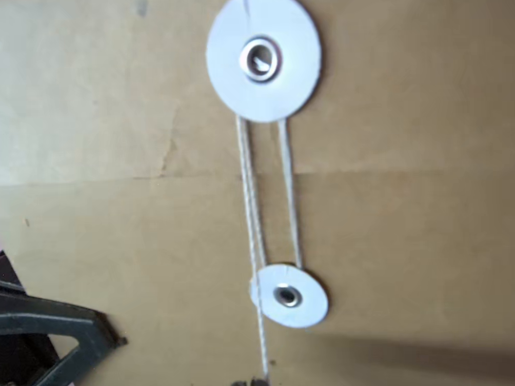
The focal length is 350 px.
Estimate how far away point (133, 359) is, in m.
0.145
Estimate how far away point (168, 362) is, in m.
0.138
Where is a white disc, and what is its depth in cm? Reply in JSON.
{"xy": [261, 14], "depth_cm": 6.8}
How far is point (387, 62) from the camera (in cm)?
6.5
